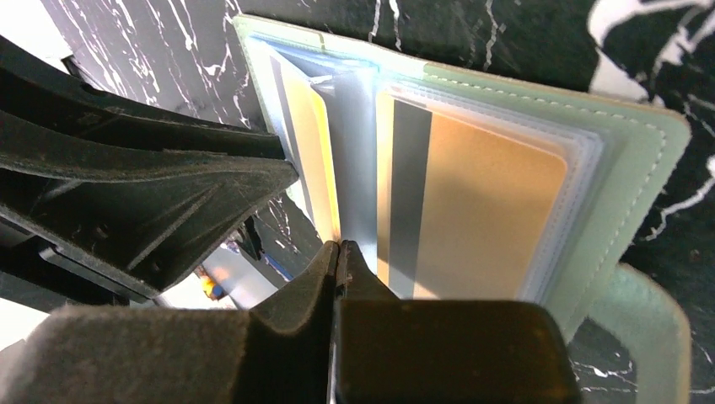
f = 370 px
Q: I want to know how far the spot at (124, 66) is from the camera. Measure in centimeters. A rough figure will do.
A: 33 cm
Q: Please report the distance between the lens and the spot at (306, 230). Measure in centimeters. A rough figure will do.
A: 24 cm
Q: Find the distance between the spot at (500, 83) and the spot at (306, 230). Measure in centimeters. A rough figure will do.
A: 17 cm
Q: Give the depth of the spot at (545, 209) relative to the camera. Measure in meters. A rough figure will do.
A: 0.09 m
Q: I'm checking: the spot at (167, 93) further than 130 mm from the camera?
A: yes
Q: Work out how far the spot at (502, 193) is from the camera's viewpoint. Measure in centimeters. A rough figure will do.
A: 10 cm
